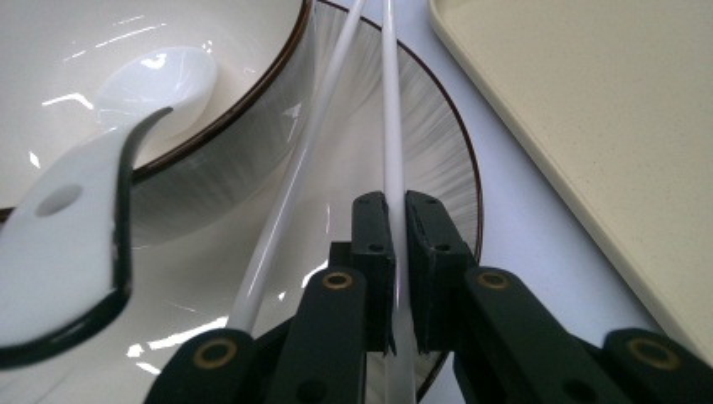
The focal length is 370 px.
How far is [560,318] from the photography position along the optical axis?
12.2cm

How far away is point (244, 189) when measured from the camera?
0.09 meters

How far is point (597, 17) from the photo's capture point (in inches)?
7.01

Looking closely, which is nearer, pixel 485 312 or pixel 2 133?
pixel 485 312

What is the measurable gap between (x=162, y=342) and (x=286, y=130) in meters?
0.08

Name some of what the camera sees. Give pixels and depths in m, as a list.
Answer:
- spoon (76, 228): 0.046 m
- plate (458, 169): 0.116 m
- bowl (253, 108): 0.072 m

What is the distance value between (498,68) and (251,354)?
0.16 meters

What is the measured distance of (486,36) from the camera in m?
0.17

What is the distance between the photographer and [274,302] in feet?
0.36

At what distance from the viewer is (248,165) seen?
0.272 ft

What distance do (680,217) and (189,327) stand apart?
0.18 metres

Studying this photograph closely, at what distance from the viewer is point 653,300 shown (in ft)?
0.38

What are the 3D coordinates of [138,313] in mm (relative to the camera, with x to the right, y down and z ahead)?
(-71, 36, 119)

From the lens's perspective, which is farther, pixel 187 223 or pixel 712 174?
pixel 712 174

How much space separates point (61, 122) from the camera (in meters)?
0.12

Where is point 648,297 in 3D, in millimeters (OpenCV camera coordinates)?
(95, 31, 118)

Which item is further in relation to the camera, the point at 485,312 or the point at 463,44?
the point at 463,44
